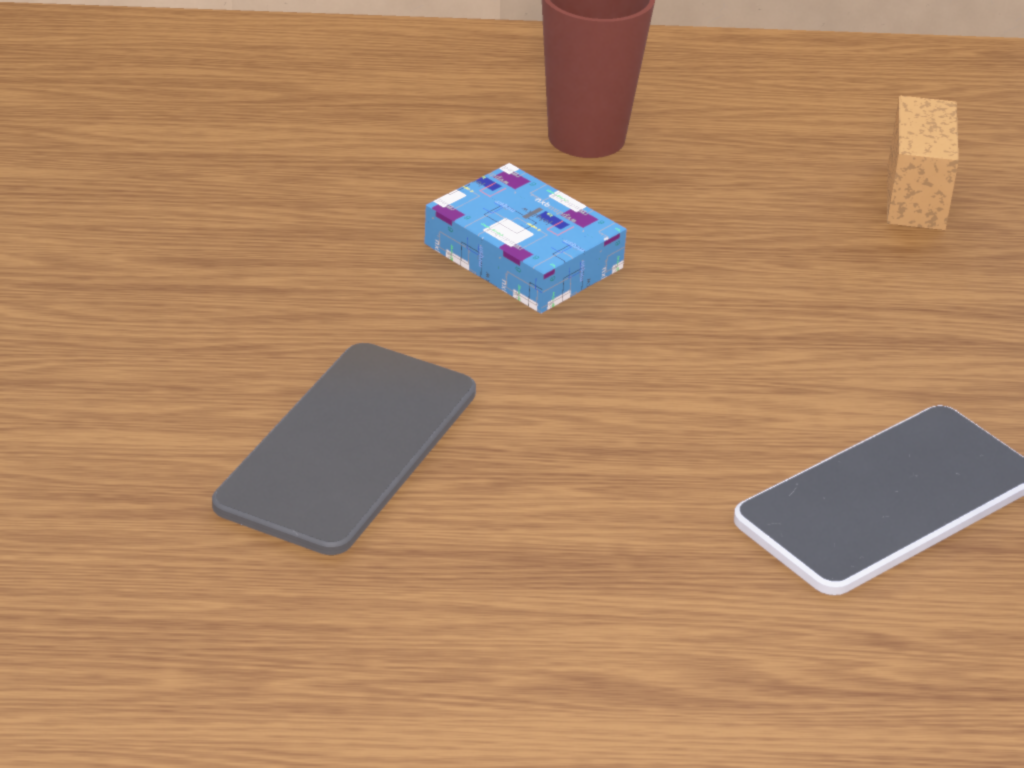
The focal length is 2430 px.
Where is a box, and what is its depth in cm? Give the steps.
Pixel: (525, 237)
Endpoints: (449, 194), (599, 280)
Size in pixels = sqrt((599 - 449)^2 + (280 - 194)^2) = 173 px
True size: about 9.8 cm
Depth = focal length * true size / size in pixels = 2430 * 9.8 / 173 = 137.7 cm
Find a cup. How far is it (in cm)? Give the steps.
Pixel: (592, 71)
Endpoints: (545, 79), (638, 79)
Size in pixels = 638 - 545 = 93 px
True size: about 5.5 cm
Depth = focal length * true size / size in pixels = 2430 * 5.5 / 93 = 143.7 cm
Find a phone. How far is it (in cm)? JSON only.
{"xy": [883, 499], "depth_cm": 120.0}
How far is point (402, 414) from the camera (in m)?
1.235
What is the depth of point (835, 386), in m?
1.287
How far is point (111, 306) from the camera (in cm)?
131.1
